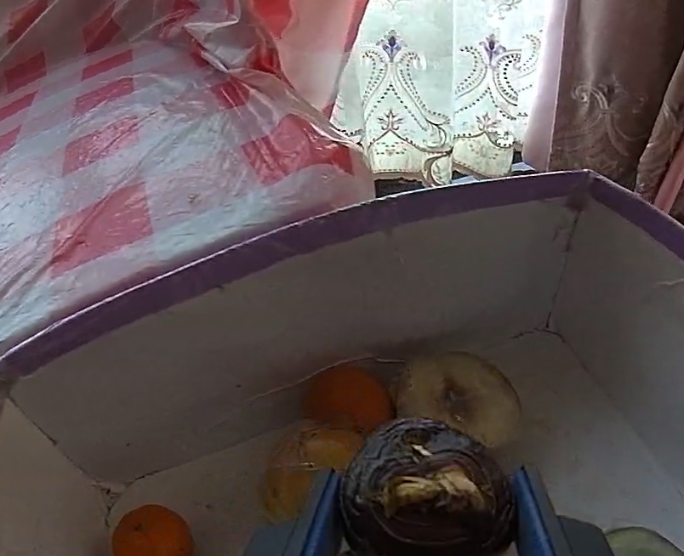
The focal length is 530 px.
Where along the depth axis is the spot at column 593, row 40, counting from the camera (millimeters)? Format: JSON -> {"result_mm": 850}
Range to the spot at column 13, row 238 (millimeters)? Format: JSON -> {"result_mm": 266}
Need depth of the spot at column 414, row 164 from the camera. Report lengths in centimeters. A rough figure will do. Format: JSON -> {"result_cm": 117}
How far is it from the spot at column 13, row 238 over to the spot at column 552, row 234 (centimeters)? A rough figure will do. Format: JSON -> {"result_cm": 30}
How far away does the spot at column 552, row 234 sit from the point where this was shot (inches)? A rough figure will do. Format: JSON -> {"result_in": 10}
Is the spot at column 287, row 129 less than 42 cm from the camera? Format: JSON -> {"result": true}
